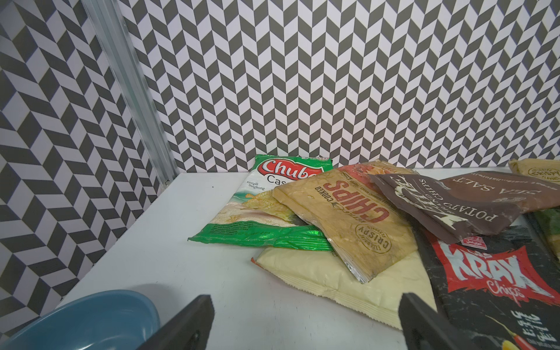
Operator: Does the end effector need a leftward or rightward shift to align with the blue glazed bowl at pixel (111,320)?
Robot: Left, no doubt.
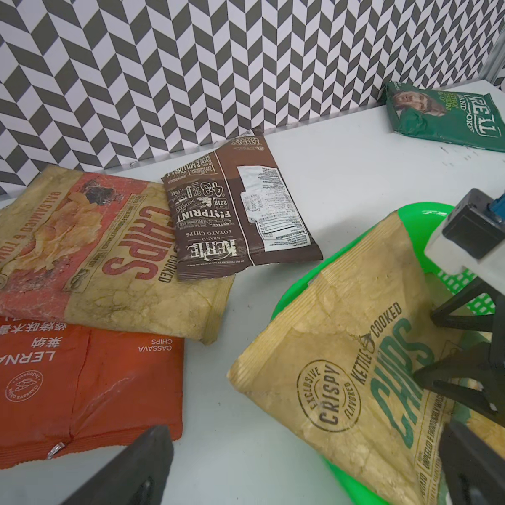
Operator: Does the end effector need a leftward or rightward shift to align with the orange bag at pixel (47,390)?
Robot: Left, no doubt.
